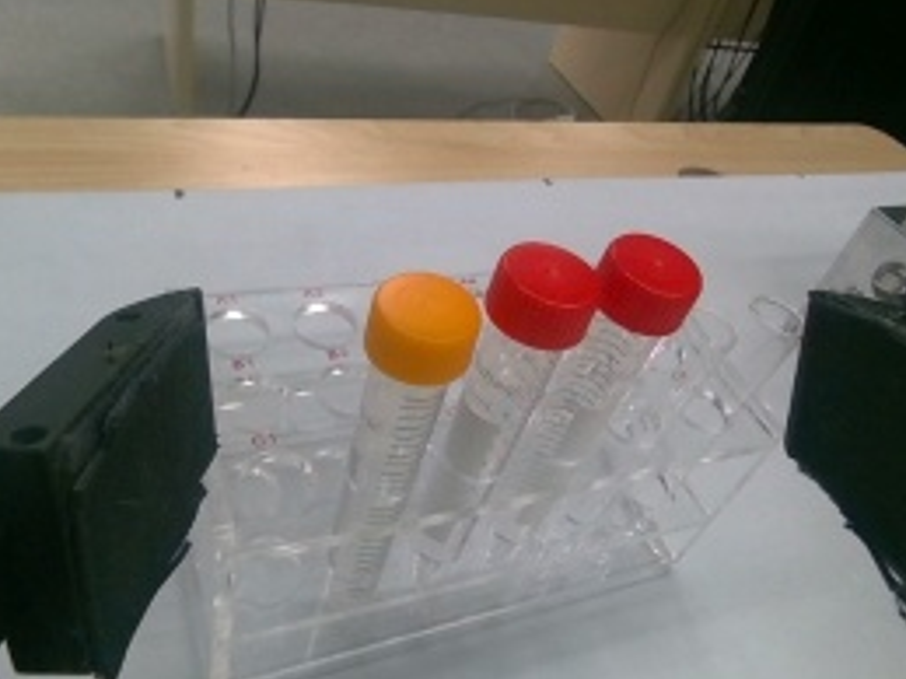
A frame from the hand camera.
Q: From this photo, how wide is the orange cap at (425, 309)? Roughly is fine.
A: 2 centimetres
